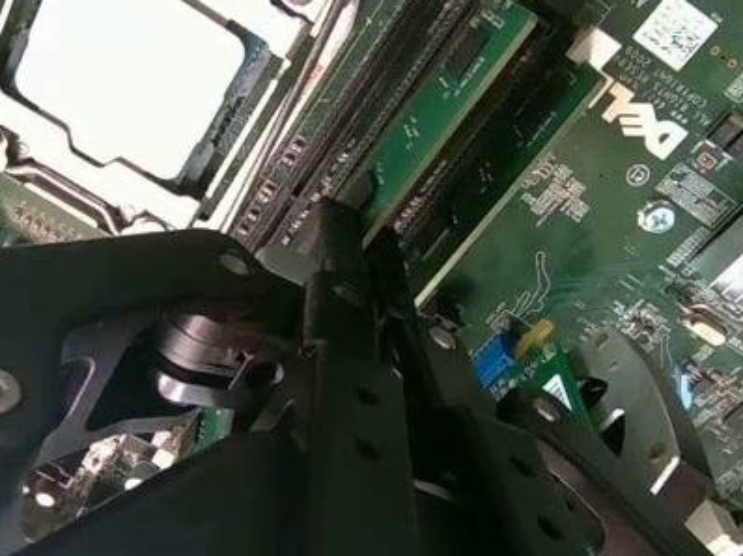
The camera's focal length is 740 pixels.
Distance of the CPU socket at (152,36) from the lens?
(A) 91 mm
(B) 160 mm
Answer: B
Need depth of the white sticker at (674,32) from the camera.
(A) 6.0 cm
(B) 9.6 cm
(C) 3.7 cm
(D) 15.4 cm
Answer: D
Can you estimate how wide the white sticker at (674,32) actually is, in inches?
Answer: 0.5 in
